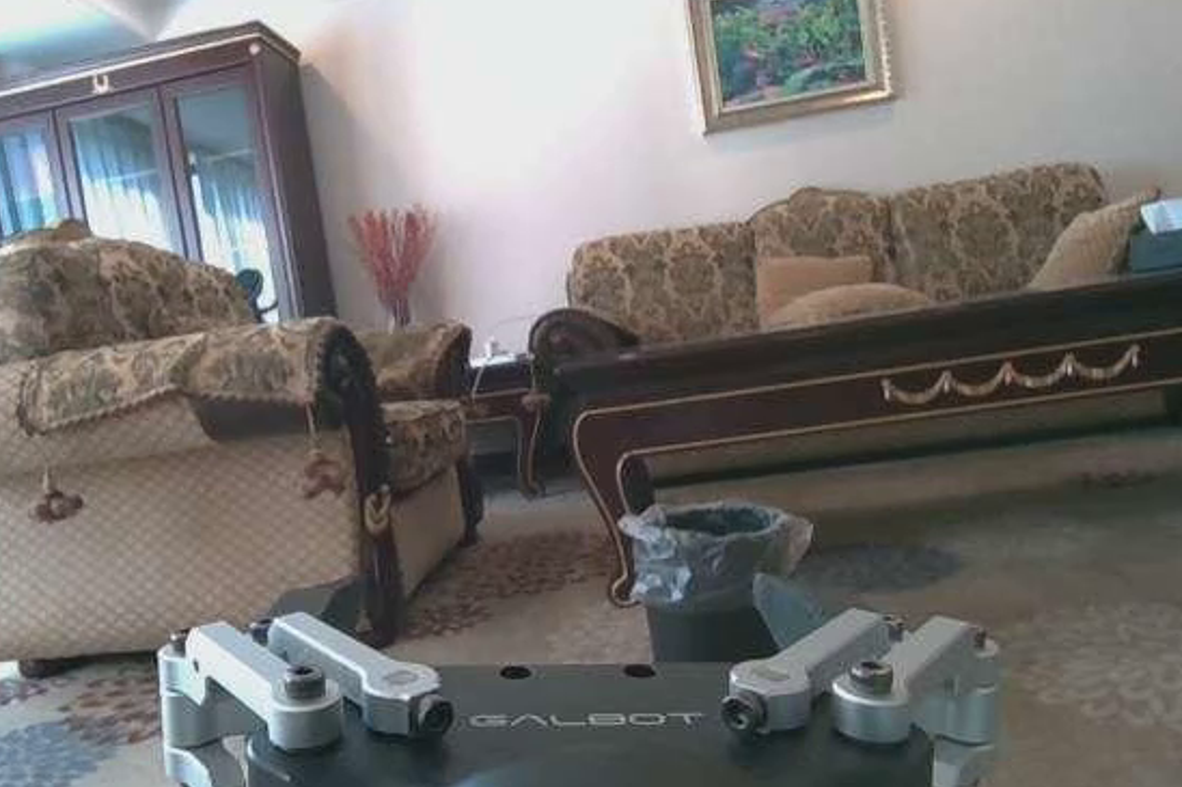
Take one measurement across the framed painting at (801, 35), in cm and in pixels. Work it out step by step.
Real size: about 79.2 cm
Edge pixels: (695, 56), (886, 20)
Size in the image = sqrt((886 - 695)^2 + (56 - 20)^2) = 194 px
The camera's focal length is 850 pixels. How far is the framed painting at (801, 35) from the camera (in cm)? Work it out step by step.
Distance from the camera = focal length * real size / size in the image = 850 * 79.2 / 194 = 347.0 cm
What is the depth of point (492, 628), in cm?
174.4
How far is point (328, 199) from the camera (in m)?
3.997
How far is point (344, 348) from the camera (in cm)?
162.8
